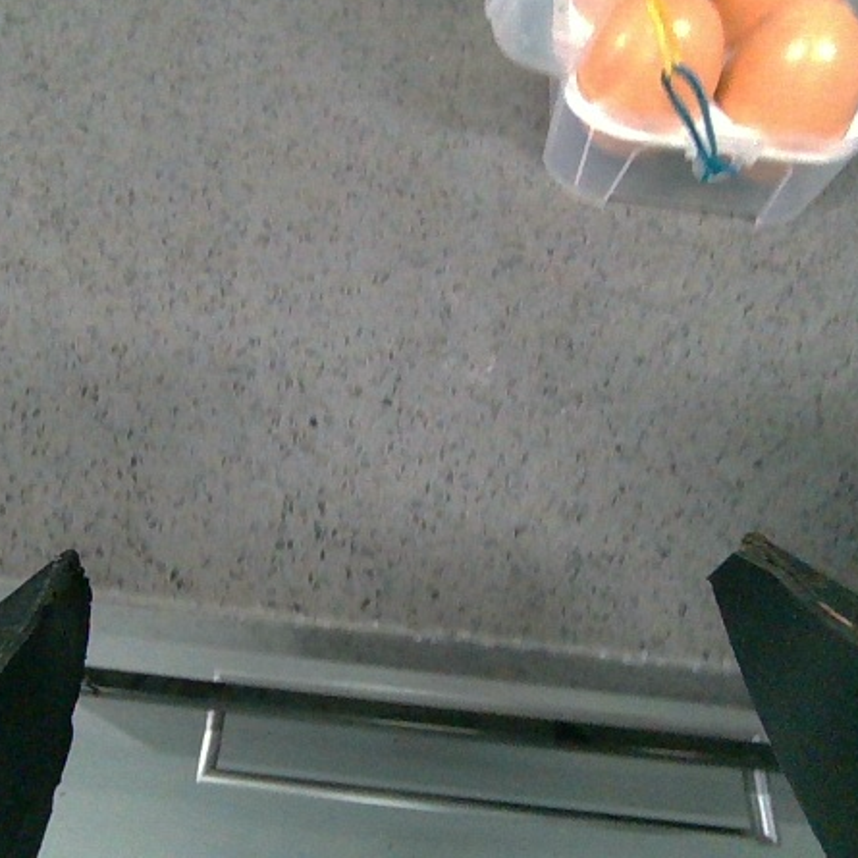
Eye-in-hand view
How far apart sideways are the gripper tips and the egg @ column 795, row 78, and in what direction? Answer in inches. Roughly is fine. Right: 5 inches
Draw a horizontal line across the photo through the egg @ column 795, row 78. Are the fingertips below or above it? Below
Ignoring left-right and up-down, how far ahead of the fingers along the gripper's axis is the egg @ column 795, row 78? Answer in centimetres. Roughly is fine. 17 centimetres
